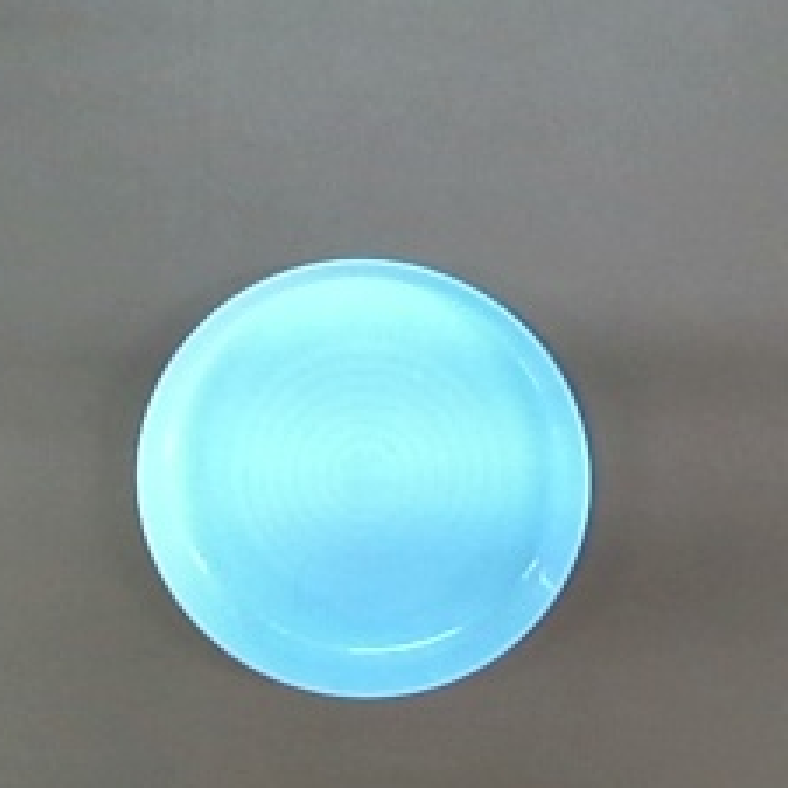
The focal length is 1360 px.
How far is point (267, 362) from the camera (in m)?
0.561
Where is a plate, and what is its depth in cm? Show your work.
Location: (362, 467)
Opposite edges: (138, 478), (590, 478)
Span in the image = 590 − 138 = 452 px
True span ≈ 18.7 cm
Depth = focal length × true span / span in the image = 1360 × 18.7 / 452 = 56.3 cm
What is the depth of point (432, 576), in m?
0.578
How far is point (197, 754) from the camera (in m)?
0.596
